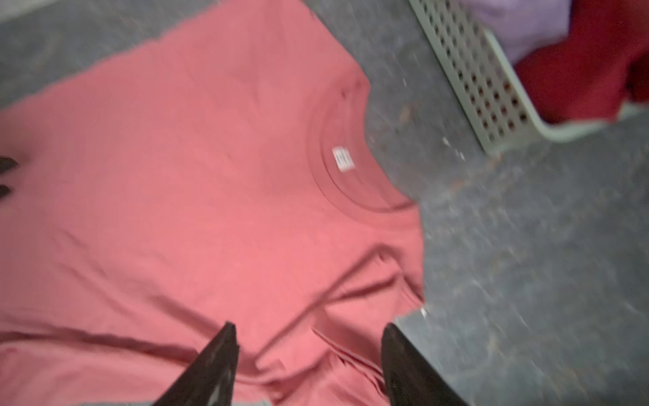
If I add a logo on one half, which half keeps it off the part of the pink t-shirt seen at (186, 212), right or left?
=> Right.
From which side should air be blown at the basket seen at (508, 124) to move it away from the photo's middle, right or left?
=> Left.
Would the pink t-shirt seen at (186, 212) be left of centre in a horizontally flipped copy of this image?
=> No.
